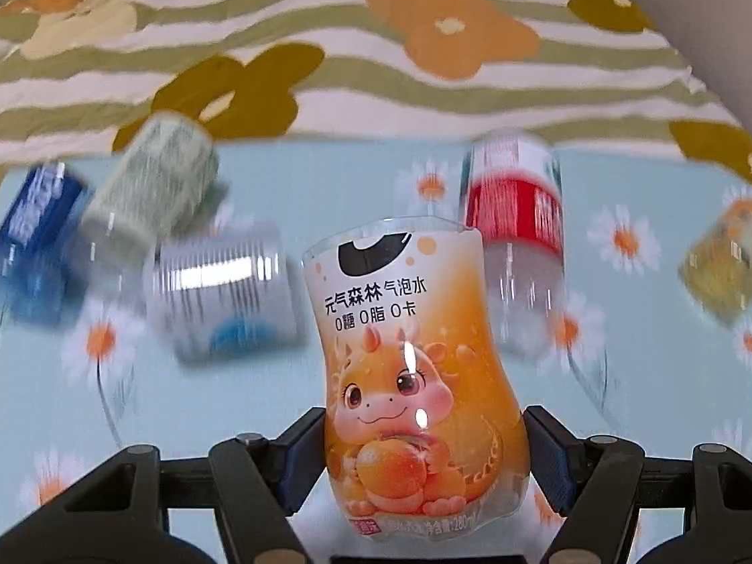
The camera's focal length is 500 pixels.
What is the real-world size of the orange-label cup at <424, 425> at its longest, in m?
0.084 metres.
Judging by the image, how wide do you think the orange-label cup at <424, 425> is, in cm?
4.7 centimetres.
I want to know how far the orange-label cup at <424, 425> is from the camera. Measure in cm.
11.9 centimetres.
